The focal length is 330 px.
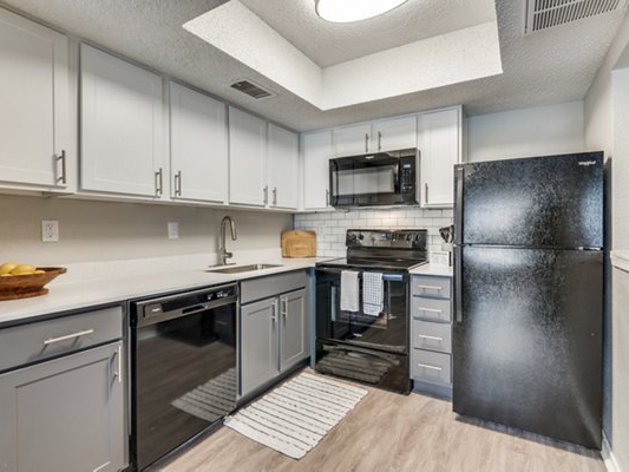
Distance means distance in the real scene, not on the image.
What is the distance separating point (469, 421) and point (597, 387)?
2.45 feet

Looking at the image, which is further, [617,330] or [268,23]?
[268,23]

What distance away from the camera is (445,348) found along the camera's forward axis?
2.29m

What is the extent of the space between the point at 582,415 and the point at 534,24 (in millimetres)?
2063

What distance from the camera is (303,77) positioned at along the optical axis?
8.41ft

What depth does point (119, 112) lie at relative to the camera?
1924 millimetres

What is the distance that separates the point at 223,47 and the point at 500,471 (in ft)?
8.87

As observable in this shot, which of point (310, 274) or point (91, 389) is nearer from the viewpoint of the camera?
point (91, 389)

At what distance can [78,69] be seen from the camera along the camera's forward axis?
1763mm

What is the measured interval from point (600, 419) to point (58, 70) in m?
3.32

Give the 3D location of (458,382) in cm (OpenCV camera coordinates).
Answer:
(93, 94, 209)

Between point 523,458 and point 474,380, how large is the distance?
43 cm

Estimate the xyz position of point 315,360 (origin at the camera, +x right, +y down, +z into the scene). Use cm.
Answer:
(2, 106, 284)

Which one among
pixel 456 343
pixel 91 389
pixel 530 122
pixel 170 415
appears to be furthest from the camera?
pixel 530 122

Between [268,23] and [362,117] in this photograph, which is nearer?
[268,23]

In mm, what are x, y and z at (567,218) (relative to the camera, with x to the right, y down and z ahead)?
(1394, -94, 1770)

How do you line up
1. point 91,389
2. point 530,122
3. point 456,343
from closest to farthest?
point 91,389
point 456,343
point 530,122

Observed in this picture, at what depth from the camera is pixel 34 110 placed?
160 cm

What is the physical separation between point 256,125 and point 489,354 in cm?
246

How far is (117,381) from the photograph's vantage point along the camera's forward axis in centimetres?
157

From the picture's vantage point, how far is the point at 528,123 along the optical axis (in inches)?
108

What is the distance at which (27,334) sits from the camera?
131cm

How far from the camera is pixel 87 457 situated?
4.85 ft
